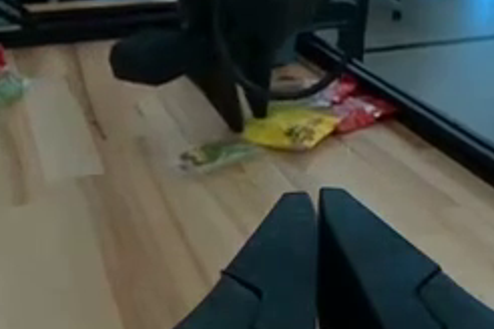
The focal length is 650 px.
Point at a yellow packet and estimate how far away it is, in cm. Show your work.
Position in the image: (294, 129)
Opposite edges: (245, 128), (334, 128)
Apparent span = 334 - 245 = 89 px
Real span ≈ 7.1 cm
Distance from the camera = focal length × real span / apparent span = 650 × 7.1 / 89 = 51.9 cm
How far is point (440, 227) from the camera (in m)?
0.41
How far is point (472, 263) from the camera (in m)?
0.38
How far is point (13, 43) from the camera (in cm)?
71.0
